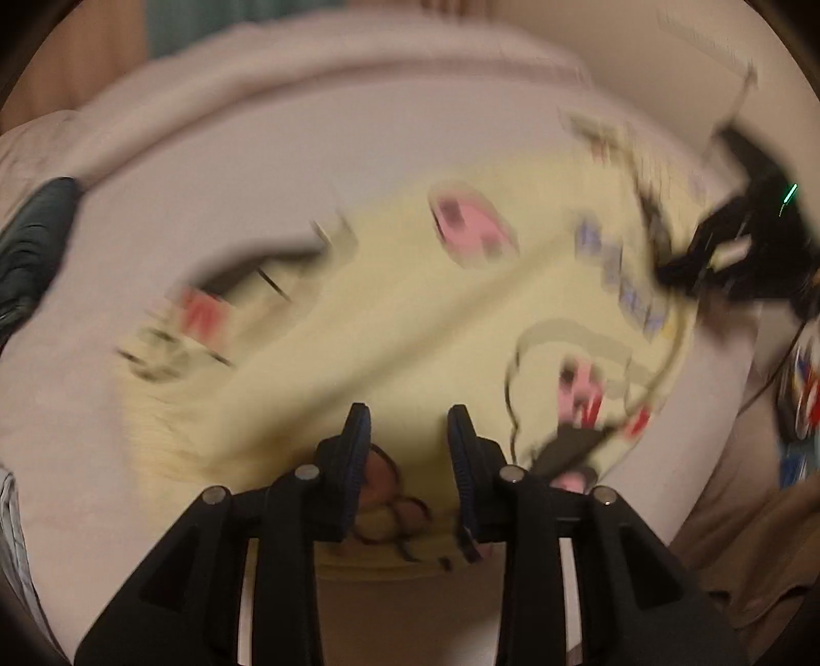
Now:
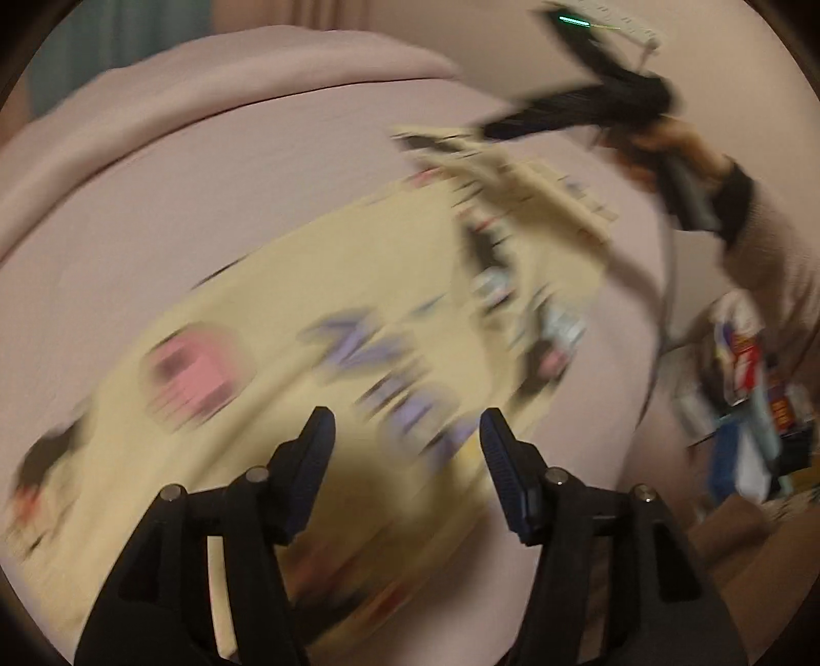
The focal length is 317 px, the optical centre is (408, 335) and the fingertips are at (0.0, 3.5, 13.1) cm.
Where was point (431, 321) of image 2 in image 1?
[633, 243]
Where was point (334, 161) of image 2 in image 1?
[528, 118]
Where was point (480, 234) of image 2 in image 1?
[645, 199]
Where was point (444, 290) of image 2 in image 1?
[636, 224]
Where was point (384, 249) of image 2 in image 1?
[591, 185]
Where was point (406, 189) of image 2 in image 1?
[588, 150]
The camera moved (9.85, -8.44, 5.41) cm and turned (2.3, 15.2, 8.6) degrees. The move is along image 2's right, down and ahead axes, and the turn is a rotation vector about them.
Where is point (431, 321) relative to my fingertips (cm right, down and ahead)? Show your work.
Same point in image 1: (633, 243)
Lens distortion: too large to triangulate
Estimated depth ≈ 19.2 cm
Right of the camera = (x - centre x) · depth / focal length = (431 - 408) · 19.2 / 317 = 1.4 cm
Down from the camera = (y - centre y) · depth / focal length = (321 - 335) · 19.2 / 317 = -0.8 cm
From the fingertips = (right, down, depth) - fingertips = (1.4, -0.8, 19.2) - (0.0, 3.5, 13.1) = (1.4, -4.3, 6.1) cm
Between the fingers? no
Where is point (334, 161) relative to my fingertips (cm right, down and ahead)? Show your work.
Same point in image 1: (528, 118)
Lens distortion: too large to triangulate
Estimated depth ≈ 27.6 cm
Right of the camera ≈ -7.4 cm
Down from the camera ≈ -17.4 cm
From the fingertips = (right, down, depth) - fingertips = (-7.4, -17.4, 27.6) - (0.0, 3.5, 13.1) = (-7.4, -20.9, 14.5) cm
Between the fingers? no
